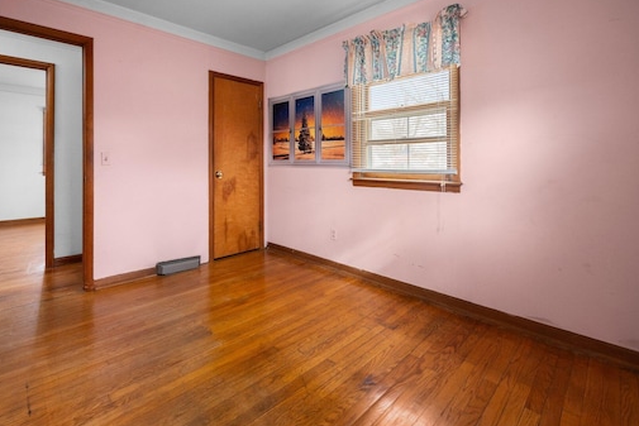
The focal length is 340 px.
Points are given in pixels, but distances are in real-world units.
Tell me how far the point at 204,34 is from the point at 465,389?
410 cm

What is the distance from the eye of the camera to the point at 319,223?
403cm

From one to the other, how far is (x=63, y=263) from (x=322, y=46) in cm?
397

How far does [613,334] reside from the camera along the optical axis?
2.25 meters

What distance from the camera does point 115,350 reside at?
2.06 meters

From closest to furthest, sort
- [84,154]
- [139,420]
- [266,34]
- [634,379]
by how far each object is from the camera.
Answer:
[139,420] < [634,379] < [84,154] < [266,34]

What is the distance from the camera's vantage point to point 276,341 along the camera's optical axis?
226 cm

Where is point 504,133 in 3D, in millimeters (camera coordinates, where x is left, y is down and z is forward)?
(-1342, -587, 2594)

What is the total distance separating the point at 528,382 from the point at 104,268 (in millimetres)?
3492

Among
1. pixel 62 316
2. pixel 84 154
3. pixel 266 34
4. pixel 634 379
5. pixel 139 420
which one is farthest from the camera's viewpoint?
pixel 266 34

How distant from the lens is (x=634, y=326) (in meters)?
2.18

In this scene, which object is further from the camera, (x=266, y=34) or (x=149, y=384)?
(x=266, y=34)

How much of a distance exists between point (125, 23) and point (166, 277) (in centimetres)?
257

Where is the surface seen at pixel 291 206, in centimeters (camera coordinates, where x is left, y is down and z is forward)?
(38, -8, 434)

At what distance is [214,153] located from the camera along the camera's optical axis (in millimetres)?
4003

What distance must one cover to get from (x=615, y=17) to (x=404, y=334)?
2.36m

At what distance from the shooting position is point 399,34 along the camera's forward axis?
9.94 ft

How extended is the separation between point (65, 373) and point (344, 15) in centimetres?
376

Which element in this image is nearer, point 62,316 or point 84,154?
point 62,316

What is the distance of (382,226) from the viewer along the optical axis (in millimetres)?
3388

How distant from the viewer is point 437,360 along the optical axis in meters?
2.14

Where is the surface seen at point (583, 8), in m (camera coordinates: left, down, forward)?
(-1.64, -1.29, 2.25)

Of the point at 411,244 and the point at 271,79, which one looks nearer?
the point at 411,244
